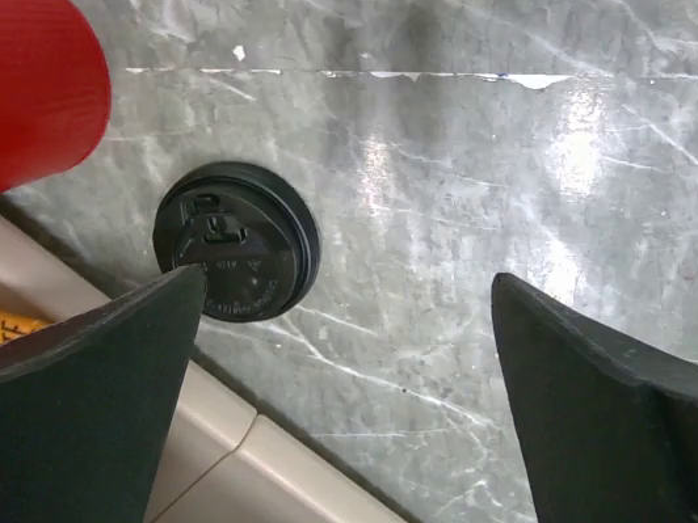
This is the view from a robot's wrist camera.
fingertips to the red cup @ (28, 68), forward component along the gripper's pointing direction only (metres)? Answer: 0.101 m.
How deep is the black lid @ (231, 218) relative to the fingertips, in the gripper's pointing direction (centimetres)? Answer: I'd say 8.4 cm.
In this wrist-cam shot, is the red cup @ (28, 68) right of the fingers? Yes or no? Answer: No
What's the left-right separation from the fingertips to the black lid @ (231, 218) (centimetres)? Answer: About 6.3 cm left, I think.
